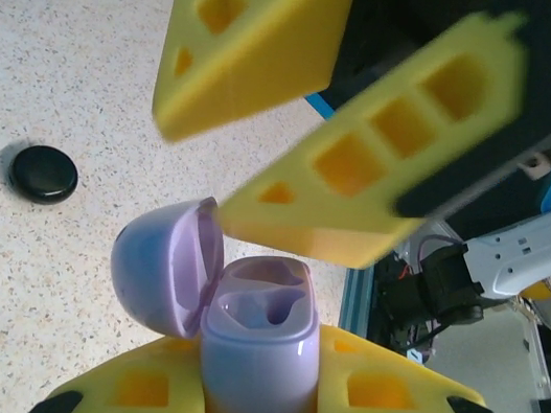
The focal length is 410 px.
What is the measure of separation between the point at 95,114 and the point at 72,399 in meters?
0.368

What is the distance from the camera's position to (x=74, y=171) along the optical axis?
0.321 meters

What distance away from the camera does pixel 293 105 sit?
637 mm

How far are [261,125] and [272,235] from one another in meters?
0.489

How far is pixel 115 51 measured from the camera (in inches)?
16.90

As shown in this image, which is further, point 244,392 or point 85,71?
point 85,71

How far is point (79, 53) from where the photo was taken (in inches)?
15.57

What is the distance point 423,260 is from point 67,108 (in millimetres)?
437

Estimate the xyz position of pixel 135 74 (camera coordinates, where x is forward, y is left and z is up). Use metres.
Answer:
(0.435, 0.153, 0.144)

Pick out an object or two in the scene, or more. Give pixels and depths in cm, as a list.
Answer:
- lavender charging case (259,342): 6.0 cm
- lid (161,277): 6.5 cm

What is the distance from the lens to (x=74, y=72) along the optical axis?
38.1 centimetres

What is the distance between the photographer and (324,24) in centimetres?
9.9

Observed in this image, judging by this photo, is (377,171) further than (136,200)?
No

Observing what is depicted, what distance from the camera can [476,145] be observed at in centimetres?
6.8

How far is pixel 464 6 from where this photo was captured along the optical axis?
10.0 centimetres

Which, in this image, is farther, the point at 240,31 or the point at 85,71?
the point at 85,71

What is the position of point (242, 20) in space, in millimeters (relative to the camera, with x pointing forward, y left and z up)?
(84, 7, 39)

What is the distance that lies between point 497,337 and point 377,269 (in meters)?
0.363
